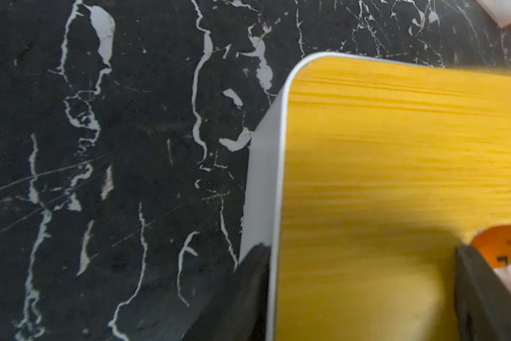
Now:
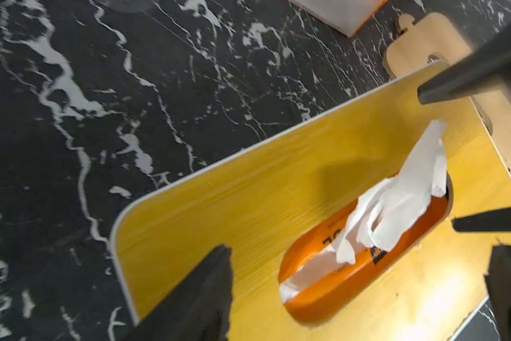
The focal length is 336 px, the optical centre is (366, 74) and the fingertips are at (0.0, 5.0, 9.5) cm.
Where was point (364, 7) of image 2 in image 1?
out of view
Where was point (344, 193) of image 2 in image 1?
out of view
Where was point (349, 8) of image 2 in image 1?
out of view
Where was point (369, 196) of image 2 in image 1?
out of view
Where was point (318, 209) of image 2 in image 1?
out of view
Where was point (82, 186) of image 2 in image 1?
[197, 74]
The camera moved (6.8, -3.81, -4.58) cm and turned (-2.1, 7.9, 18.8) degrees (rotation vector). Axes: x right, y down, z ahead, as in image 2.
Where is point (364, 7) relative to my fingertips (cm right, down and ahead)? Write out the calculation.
Match in image 1: out of view, so can't triangulate
Estimated depth ≈ 28.9 cm
Right of the camera ≈ -0.2 cm
Down from the camera ≈ -5.4 cm
Offset = (right, down, depth) − fingertips = (-0.2, -5.4, 28.9) − (0.0, 5.0, 9.5) = (-0.2, -10.4, 19.4) cm
Would the fingertips close on that exact spot? no
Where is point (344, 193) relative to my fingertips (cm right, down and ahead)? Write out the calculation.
Match in image 1: out of view, so can't triangulate
Estimated depth ≈ 17.3 cm
Right of the camera ≈ -1.1 cm
Down from the camera ≈ 5.7 cm
Offset = (right, down, depth) − fingertips = (-1.1, 5.7, 17.3) − (0.0, 5.0, 9.5) = (-1.1, 0.7, 7.8) cm
Would the fingertips close on that exact spot? no
